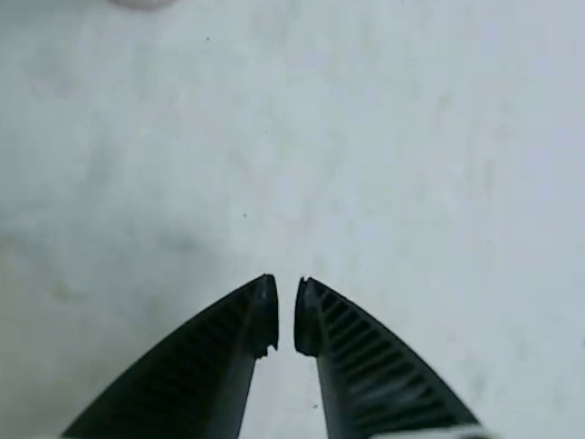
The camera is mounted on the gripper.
I need to know: is the surface at (166, 310) nearer the camera than the surface at (317, 153) is?
Yes

I need to know: is the surface at (379, 137) nearer the camera than the surface at (139, 129) is?
No

I need to know: is the surface at (532, 356) nearer the camera than the surface at (157, 367) is?
No

